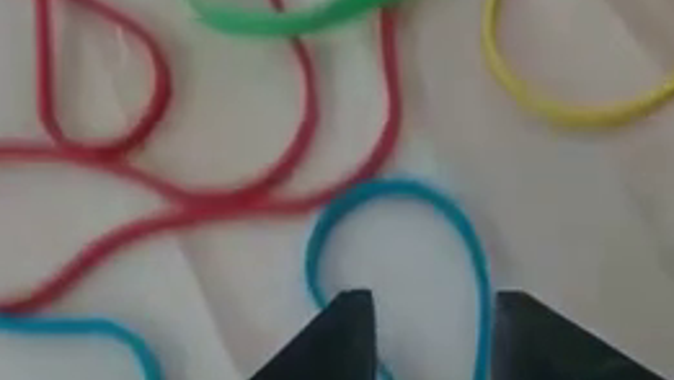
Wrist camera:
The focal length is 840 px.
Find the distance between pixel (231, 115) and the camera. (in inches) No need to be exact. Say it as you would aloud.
Six inches.
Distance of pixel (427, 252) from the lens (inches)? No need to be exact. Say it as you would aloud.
Six inches.
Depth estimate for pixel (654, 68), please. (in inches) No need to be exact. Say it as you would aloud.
Six inches.
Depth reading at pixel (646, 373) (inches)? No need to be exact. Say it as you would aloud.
Three inches.
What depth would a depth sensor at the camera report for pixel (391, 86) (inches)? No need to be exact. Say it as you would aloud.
Six inches.
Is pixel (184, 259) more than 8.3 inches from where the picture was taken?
Nope.
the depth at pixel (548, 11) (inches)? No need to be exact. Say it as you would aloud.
Six inches.
